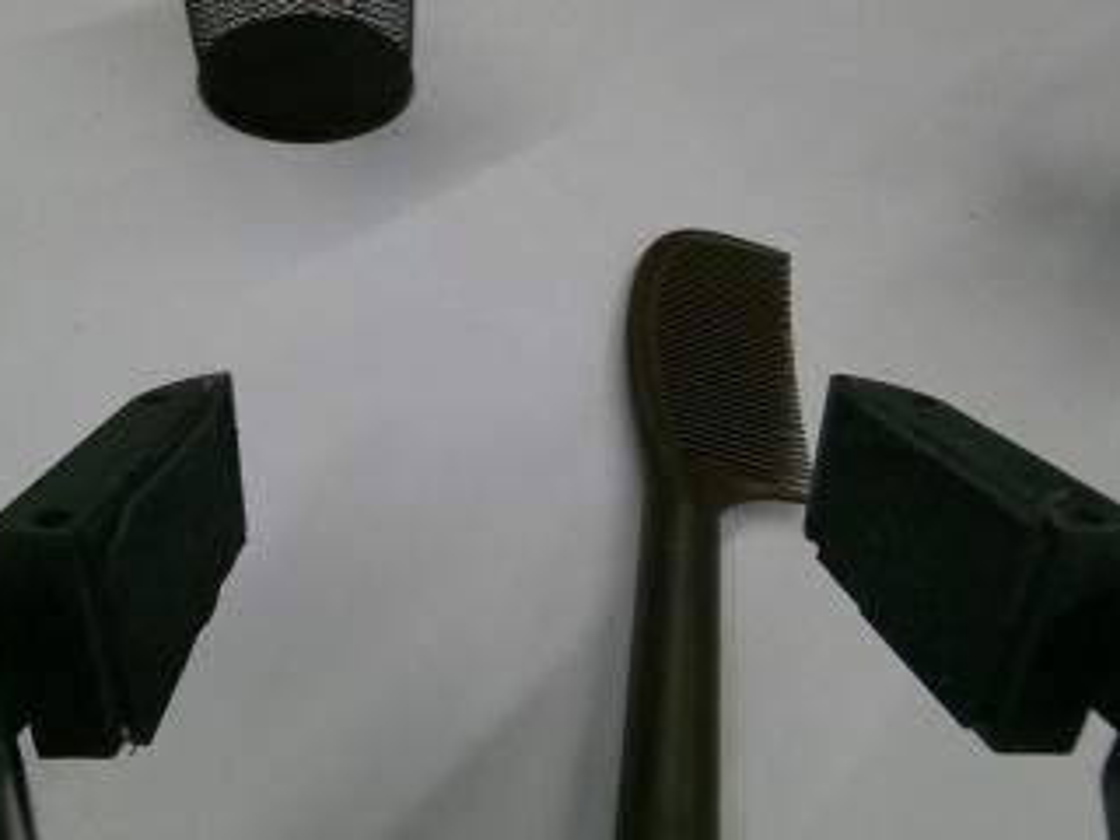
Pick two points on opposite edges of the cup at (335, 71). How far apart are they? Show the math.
Real span ≈ 7.6 cm
Edge pixels: (197, 71), (411, 71)
Span in pixels = 411 − 197 = 214 px
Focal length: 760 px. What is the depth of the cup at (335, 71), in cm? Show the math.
Distance from the camera = focal length × real span ÷ span in pixels = 760 × 7.6 ÷ 214 = 27.0 cm
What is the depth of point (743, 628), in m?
0.178
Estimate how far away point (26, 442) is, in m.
0.191
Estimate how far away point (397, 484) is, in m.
0.193
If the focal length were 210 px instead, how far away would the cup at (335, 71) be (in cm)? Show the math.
Distance from the camera = focal length × real span ÷ span in pixels = 210 × 7.6 ÷ 214 = 7.5 cm
